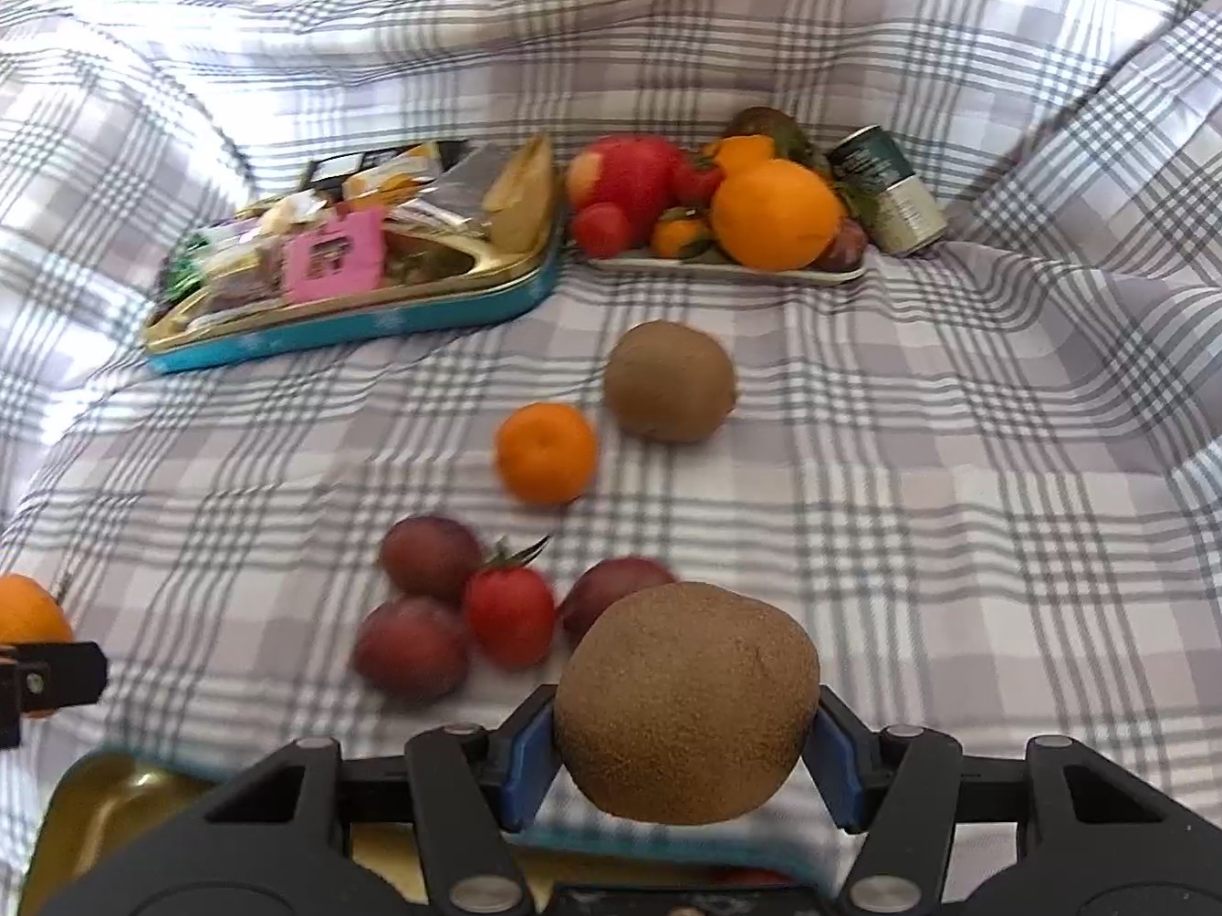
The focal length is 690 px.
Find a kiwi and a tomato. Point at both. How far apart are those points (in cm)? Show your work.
Kiwi: pixel (684, 698), depth ≈ 11.3 cm
Tomato: pixel (507, 608), depth ≈ 22.2 cm
Difference in the image plane ≈ 6.0 cm
Depth difference = 22.2 − 11.3 = 10.9 cm
Distance = √(difference in the image plane² + depth difference²) = √(6.0² + 10.9²) = 12.4 cm
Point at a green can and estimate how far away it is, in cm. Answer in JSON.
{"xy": [903, 220], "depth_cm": 42.9}
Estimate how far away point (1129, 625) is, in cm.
24.2
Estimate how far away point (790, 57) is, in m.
0.40
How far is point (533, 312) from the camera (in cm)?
36.5
